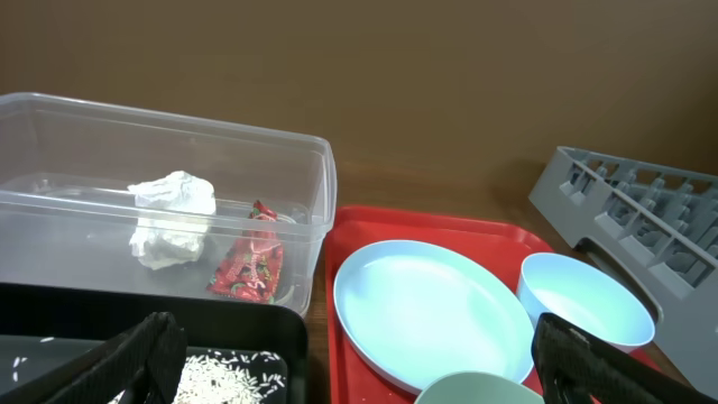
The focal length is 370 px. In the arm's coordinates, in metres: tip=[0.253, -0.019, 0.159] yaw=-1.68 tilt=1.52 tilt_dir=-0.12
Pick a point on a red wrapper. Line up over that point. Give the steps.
Red wrapper: at (245, 279)
Where the gripper would land: below the picture
Error right in the picture ~ -0.070 m
Error up in the picture ~ 0.178 m
Picture right, in the arm's axes = (cos(yaw), sin(yaw)) = (cos(-1.68), sin(-1.68)) = (-0.109, -0.994)
Picture up, in the arm's axes = (-sin(yaw), cos(yaw)) = (0.994, -0.109)
Move = error right * picture right + error up * picture up = -0.070 * (-0.109, -0.994) + 0.178 * (0.994, -0.109) = (0.185, 0.050) m
New position = tip + move = (0.253, -0.019) + (0.185, 0.050) = (0.438, 0.031) m
Distance to move = sqrt(0.185**2 + 0.050**2) = 0.192 m
Lined up already (within 0.02 m)? 0.192 >= 0.02, so no
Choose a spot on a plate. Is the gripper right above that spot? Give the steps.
Plate: at (434, 320)
Where the gripper would land: below the picture
Error right in the picture ~ 0.106 m
Error up in the picture ~ 0.178 m
Picture right, in the arm's axes = (cos(yaw), sin(yaw)) = (cos(-1.68), sin(-1.68)) = (-0.109, -0.994)
Picture up, in the arm's axes = (-sin(yaw), cos(yaw)) = (0.994, -0.109)
Move = error right * picture right + error up * picture up = 0.106 * (-0.109, -0.994) + 0.178 * (0.994, -0.109) = (0.165, -0.125) m
New position = tip + move = (0.253, -0.019) + (0.165, -0.125) = (0.418, -0.144) m
Distance to move = sqrt(0.165**2 + (-0.125)**2) = 0.207 m
Lined up (within 0.02 m)? 0.207 >= 0.02, so no
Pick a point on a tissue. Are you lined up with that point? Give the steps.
Tissue: at (168, 240)
Where the gripper would land: below the picture
Error right in the picture ~ -0.142 m
Error up in the picture ~ 0.196 m
Picture right, in the arm's axes = (cos(yaw), sin(yaw)) = (cos(-1.68), sin(-1.68)) = (-0.109, -0.994)
Picture up, in the arm's axes = (-sin(yaw), cos(yaw)) = (0.994, -0.109)
Move = error right * picture right + error up * picture up = -0.142 * (-0.109, -0.994) + 0.196 * (0.994, -0.109) = (0.210, 0.120) m
New position = tip + move = (0.253, -0.019) + (0.210, 0.120) = (0.463, 0.101) m
Distance to move = sqrt(0.210**2 + 0.120**2) = 0.242 m
Lined up (within 0.02 m)? 0.242 >= 0.02, so no
